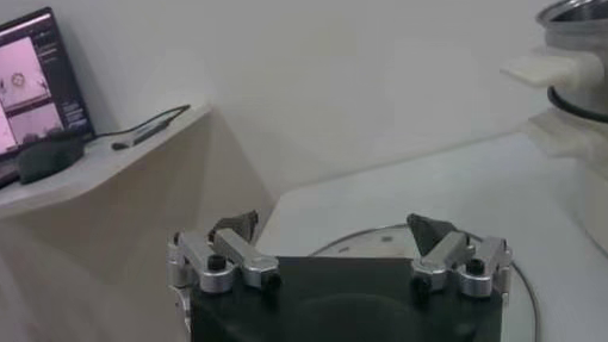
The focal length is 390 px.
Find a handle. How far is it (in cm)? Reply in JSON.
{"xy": [571, 69], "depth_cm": 27.6}
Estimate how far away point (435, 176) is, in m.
0.611
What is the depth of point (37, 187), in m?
0.463
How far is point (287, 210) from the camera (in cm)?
67.6
